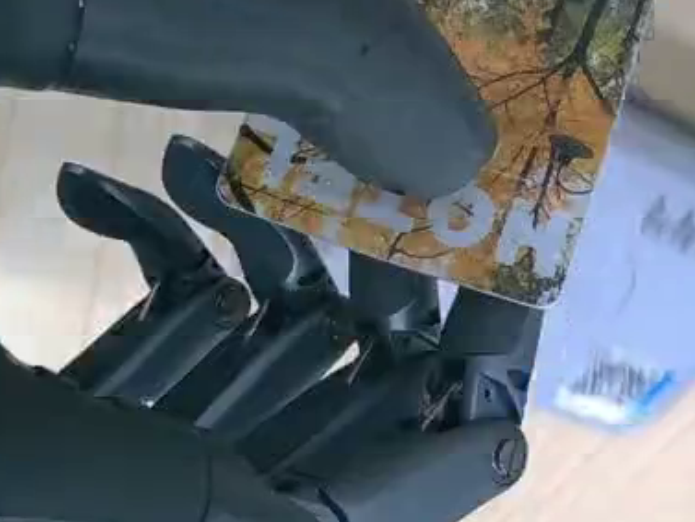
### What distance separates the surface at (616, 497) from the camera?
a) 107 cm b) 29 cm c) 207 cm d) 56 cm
b

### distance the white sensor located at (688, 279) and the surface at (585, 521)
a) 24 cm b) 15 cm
b

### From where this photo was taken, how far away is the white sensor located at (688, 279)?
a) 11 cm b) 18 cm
b

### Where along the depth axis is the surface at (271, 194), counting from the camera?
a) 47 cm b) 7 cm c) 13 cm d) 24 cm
c

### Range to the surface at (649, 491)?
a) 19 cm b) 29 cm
b

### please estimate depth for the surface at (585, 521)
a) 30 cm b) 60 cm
a

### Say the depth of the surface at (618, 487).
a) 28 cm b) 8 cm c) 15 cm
a

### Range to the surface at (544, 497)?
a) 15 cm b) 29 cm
b

